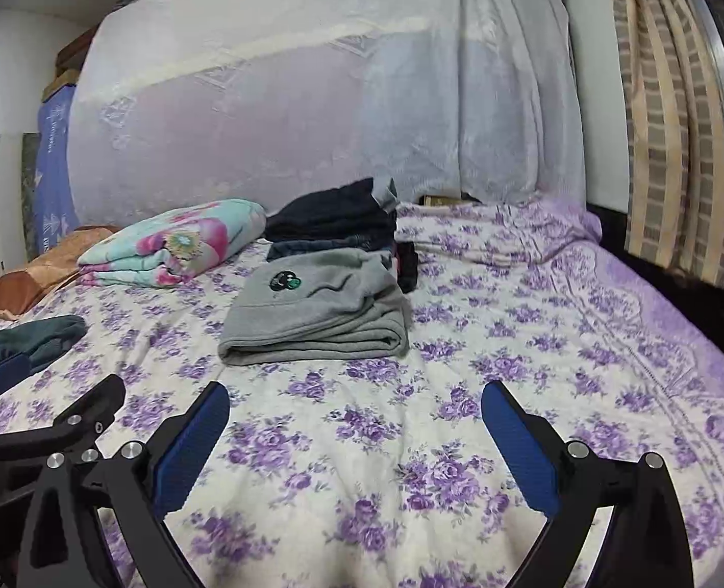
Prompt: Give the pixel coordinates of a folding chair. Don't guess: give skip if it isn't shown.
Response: skip

Prompt: For my depth test, please say which of the spot at pixel 208,260 and the spot at pixel 173,389 is the farther object. Use a full sentence.
Response: Of the spot at pixel 208,260 and the spot at pixel 173,389, the one with the larger depth is the spot at pixel 208,260.

Prompt: How much distance separates the camera from the flowered bedspread located at 507,357? Use a full sentence. Don't guess: give skip if it isn't shown.
Response: The distance from the camera to the flowered bedspread located at 507,357 is 36.0cm.

